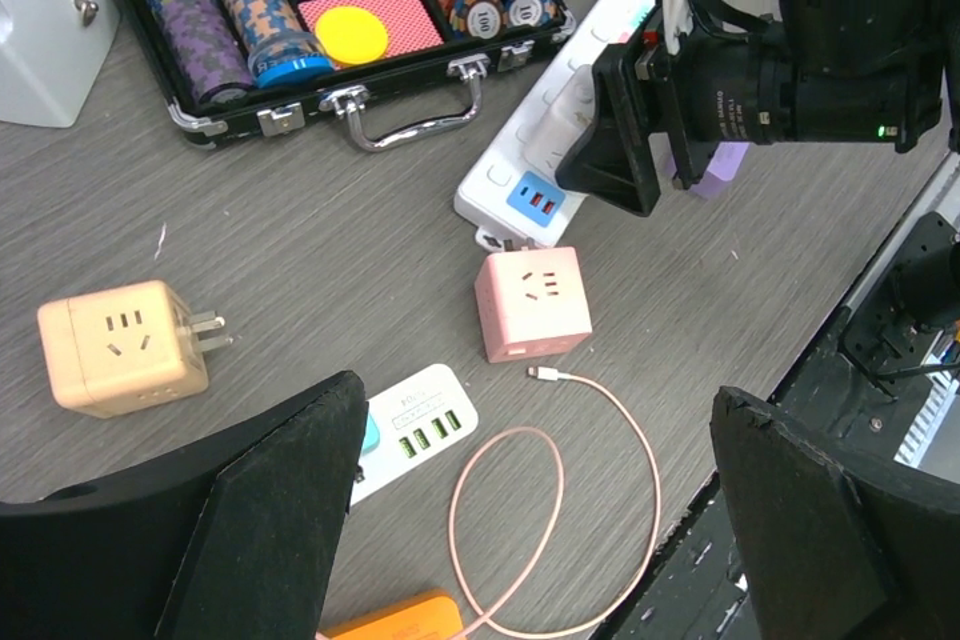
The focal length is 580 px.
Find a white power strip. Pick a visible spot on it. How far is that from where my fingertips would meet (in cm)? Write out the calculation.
Where the fingertips would meet: pixel (538, 393), depth ≈ 14.9 cm
White power strip: pixel (423, 412), depth ≈ 35.0 cm
Forward = object depth − fingertip depth = 35.0 − 14.9 = 20.1 cm
Right of the fingertips ≈ -7.4 cm
Down from the fingertips ≈ 3.7 cm
Total distance = √(forward² + right² + down²) = √(20.1² + (-7.4)² + 3.7²) = 21.7 cm
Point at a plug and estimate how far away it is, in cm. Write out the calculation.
Position in the image: (124, 346)
Edges: (125, 287), (150, 406)
Size in the image = √((150 − 125)² + (406 − 287)²) = 122 px
Physical size ≈ 6.7 cm
Distance = focal length × physical size ÷ size in the image = 580 × 6.7 ÷ 122 = 31.9 cm
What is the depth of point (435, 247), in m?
0.41
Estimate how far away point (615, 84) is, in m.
0.29
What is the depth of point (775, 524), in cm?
10.6
